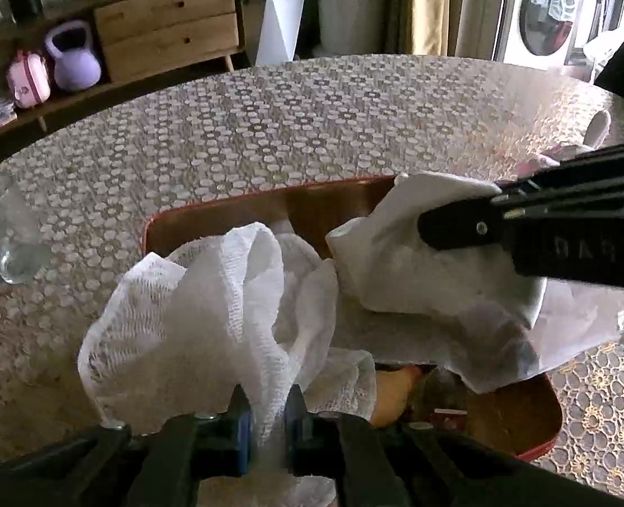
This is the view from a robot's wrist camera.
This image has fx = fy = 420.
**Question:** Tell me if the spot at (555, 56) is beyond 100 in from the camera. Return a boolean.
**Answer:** False

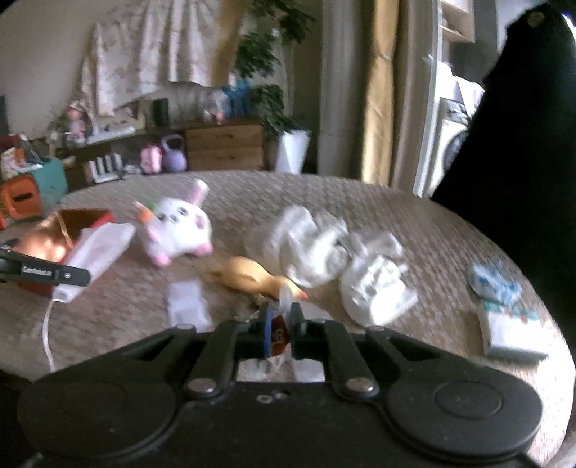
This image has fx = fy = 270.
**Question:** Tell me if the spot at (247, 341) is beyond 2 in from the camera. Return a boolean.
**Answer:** True

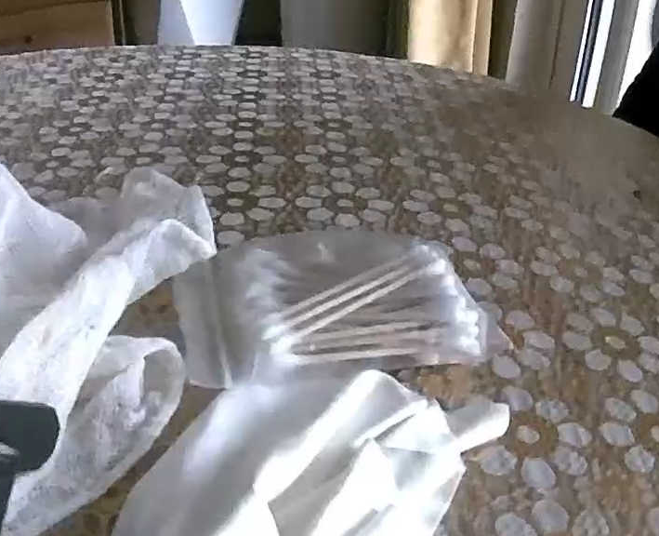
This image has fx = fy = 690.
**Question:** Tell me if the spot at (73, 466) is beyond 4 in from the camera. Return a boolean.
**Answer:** True

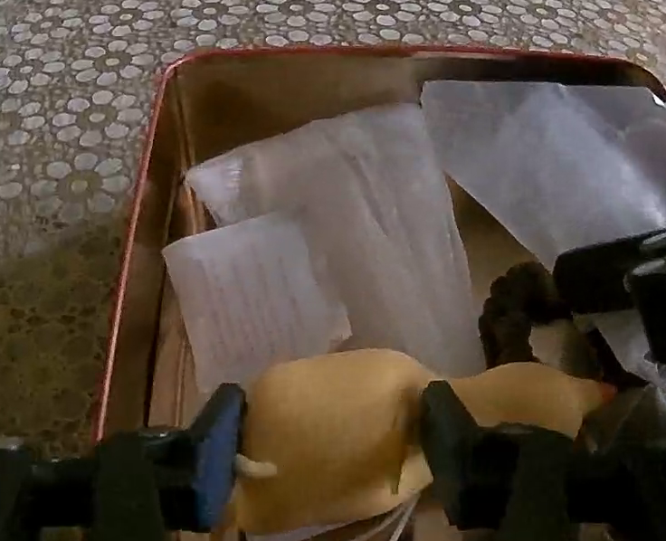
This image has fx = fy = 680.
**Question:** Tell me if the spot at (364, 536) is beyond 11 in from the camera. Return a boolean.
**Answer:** False

